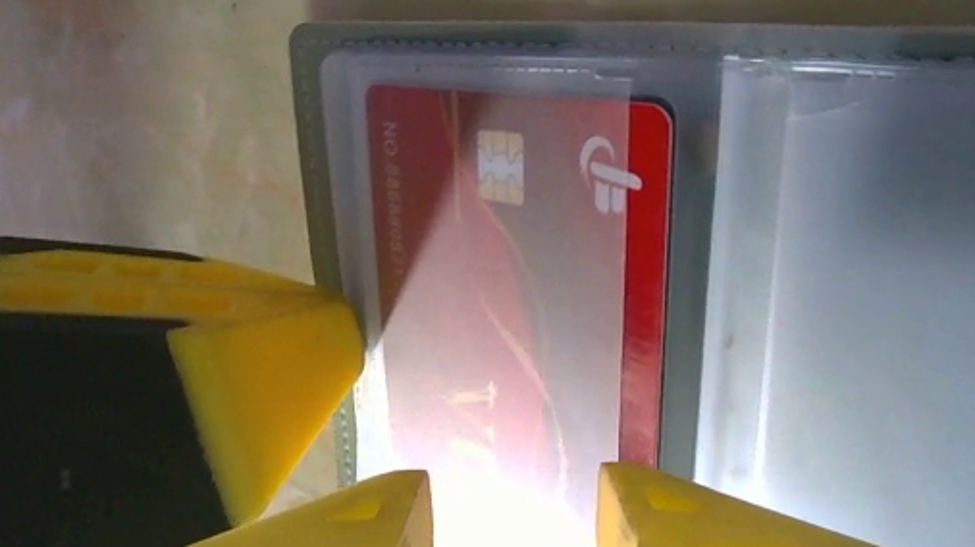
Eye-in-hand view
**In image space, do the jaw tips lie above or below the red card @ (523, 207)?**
below

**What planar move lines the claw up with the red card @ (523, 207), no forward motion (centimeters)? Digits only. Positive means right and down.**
(+0.2, -2.5)

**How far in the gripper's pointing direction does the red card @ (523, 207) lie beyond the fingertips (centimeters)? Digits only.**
3.3

